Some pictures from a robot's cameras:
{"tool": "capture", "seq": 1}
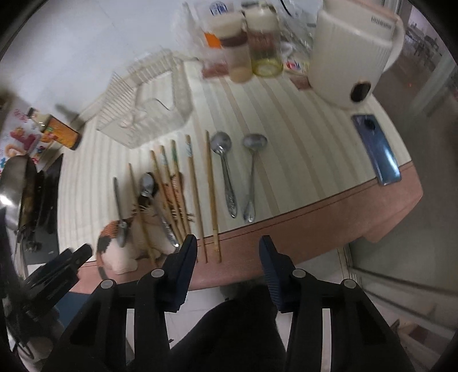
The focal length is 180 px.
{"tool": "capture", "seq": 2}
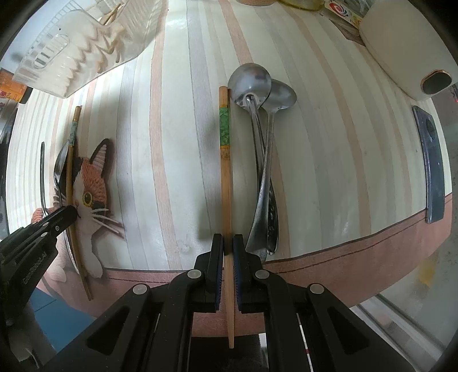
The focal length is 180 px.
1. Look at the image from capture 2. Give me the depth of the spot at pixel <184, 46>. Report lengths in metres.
0.112 m
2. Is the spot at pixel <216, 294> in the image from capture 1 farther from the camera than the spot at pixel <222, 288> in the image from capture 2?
yes
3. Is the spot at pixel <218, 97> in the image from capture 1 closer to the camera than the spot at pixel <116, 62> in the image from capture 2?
no
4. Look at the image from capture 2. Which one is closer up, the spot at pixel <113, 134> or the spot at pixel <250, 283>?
the spot at pixel <250, 283>
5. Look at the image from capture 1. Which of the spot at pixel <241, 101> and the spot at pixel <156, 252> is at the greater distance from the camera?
the spot at pixel <241, 101>
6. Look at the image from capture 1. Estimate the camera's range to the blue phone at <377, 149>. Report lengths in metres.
0.237 m
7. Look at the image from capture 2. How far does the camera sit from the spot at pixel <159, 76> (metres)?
0.114 m
